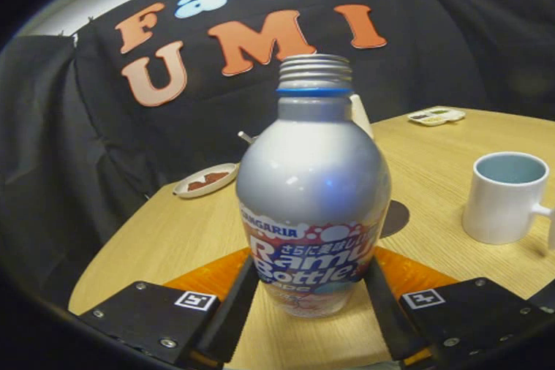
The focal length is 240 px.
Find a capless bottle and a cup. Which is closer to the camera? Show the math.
Capless bottle: pixel (311, 199), depth ≈ 8.1 cm
Cup: pixel (506, 196), depth ≈ 12.6 cm
Compare the depths: 8.1 < 12.6
Closer: capless bottle
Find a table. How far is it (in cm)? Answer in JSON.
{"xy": [450, 148], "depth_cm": 33.8}
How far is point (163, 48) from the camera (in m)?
0.594
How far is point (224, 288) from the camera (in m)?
0.089
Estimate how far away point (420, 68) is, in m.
0.674
